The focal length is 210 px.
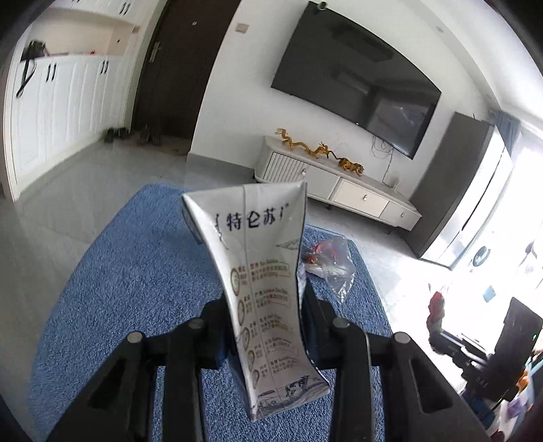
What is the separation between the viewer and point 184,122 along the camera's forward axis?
2014mm

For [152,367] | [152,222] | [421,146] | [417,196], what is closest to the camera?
[152,367]

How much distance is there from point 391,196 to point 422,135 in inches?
30.68

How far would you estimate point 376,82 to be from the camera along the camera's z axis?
1.37m

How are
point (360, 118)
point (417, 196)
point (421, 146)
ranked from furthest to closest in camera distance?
point (417, 196)
point (421, 146)
point (360, 118)

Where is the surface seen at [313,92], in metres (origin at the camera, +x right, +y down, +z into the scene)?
(0.333, -1.024, 1.419)

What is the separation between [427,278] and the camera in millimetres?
1661

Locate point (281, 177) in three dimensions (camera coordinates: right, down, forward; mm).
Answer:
(80, -335, 1593)

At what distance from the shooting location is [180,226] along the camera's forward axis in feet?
1.32

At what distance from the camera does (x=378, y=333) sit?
34.8 centimetres

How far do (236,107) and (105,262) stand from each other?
5.183 feet

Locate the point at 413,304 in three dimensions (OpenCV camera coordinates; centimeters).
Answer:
(108.2, 62.3, 123.1)

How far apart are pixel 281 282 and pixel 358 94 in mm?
1893

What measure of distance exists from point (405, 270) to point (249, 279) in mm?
2015

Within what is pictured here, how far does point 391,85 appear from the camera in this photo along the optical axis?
1372mm

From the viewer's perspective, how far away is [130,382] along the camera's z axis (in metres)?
0.04

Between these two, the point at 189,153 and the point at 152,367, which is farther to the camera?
the point at 189,153

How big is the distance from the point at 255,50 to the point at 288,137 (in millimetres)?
788

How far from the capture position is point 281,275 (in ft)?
0.30

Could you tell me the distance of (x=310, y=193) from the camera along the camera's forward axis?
1701mm

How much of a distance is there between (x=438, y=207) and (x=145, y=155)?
2990mm

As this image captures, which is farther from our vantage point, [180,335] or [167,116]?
[167,116]

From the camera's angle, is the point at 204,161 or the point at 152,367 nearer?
the point at 152,367
